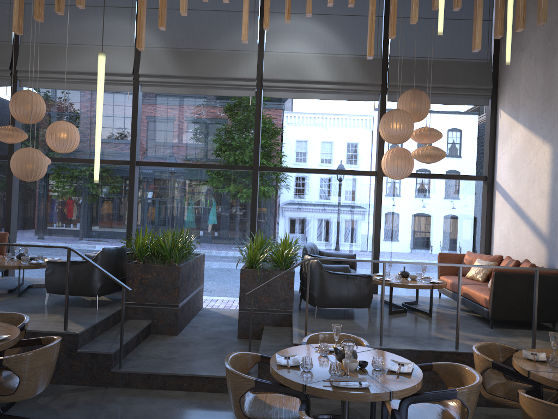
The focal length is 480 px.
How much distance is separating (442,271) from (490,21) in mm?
4209

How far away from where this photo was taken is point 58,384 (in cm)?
487

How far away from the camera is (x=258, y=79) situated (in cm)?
805

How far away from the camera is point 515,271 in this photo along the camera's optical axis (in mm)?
5759

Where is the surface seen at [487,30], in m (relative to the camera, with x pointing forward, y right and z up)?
(7.99, 3.46, 2.96)

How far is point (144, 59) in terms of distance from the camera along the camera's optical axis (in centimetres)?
808

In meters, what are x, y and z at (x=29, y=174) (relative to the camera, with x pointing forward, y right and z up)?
(6.64, -3.43, 0.48)

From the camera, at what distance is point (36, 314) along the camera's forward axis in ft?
18.2

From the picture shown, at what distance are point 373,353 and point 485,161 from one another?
17.8 ft

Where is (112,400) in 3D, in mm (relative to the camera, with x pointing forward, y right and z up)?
(4546, -1566, -1797)

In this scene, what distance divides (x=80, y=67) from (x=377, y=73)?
4.94 meters

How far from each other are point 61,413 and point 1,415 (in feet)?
1.51

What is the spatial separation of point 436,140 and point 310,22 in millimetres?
2946

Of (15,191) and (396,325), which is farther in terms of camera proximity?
(15,191)

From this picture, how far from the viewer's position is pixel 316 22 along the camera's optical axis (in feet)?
26.4

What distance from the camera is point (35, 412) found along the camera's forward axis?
4229mm

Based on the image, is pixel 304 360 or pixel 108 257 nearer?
pixel 304 360

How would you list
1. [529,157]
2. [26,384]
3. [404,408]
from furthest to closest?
[529,157] > [26,384] > [404,408]

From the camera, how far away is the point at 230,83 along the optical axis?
803 centimetres

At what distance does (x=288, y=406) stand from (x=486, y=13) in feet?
23.9

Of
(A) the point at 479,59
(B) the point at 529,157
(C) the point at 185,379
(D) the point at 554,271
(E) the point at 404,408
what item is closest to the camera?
(E) the point at 404,408

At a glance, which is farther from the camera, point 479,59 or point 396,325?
point 479,59

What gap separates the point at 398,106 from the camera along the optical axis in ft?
23.0
